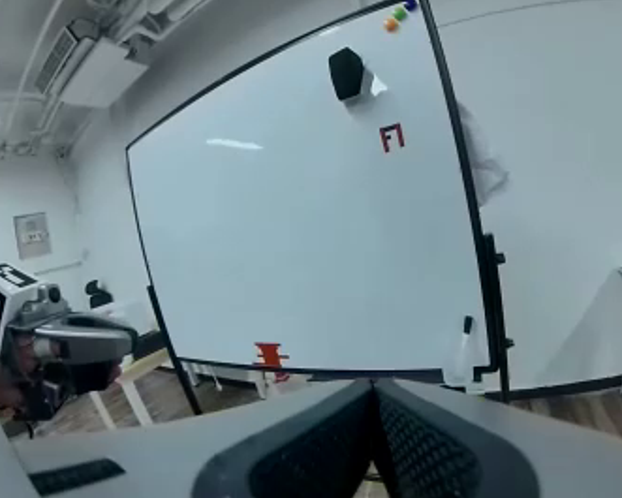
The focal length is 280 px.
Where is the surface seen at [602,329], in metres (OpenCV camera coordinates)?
(1.498, 0.447, 0.977)

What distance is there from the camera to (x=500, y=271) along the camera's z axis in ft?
4.039

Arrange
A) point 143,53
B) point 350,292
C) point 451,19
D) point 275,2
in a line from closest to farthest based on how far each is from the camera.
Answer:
1. point 350,292
2. point 451,19
3. point 275,2
4. point 143,53

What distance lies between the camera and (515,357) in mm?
1243

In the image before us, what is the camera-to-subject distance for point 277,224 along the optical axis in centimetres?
77.0

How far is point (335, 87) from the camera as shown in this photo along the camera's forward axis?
1.933 feet

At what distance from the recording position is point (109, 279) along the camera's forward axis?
3319 mm

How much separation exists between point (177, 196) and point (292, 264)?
51.1 centimetres

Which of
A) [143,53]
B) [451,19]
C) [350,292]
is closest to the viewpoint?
[350,292]

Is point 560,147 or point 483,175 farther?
point 560,147

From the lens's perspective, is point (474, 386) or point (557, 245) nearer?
point (474, 386)

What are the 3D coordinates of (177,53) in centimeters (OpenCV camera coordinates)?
(-125.3, -170.8, 219.4)

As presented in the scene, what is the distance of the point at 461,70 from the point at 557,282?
122.3 cm

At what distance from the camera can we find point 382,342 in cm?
67.6

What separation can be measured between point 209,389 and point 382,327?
7.941 ft

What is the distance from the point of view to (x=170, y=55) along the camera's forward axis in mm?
2247

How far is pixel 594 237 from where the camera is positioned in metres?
0.961

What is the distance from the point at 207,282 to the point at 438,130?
0.833 m

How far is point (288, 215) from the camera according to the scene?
747mm

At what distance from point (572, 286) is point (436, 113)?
1.264m

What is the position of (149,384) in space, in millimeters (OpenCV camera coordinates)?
(-1827, 1469, 2874)

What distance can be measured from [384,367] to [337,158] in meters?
0.540

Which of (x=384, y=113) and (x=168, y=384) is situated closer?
(x=384, y=113)
